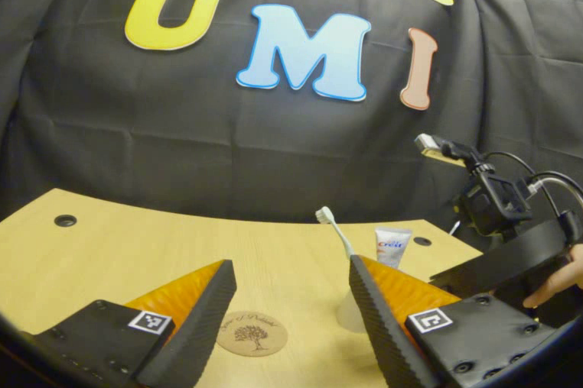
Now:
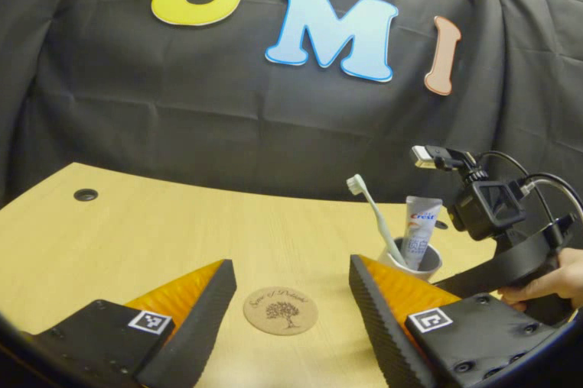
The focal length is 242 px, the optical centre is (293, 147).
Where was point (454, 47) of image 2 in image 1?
[431, 59]
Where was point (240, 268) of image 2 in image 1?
hidden
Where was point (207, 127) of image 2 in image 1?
[181, 152]
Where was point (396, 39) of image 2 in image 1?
[369, 55]
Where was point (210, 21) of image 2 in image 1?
[181, 45]
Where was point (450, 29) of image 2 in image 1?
[425, 40]
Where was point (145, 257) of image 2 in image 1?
[122, 283]
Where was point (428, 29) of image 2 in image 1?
[403, 42]
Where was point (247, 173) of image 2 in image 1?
[223, 198]
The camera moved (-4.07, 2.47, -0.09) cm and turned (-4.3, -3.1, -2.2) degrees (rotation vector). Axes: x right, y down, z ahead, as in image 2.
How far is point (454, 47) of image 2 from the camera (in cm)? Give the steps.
In image 1: (431, 59)
Lens distortion: too large to triangulate
Depth ≈ 73.1 cm
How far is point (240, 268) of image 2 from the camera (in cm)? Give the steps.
In image 1: hidden, so can't triangulate
Depth ≈ 33.7 cm
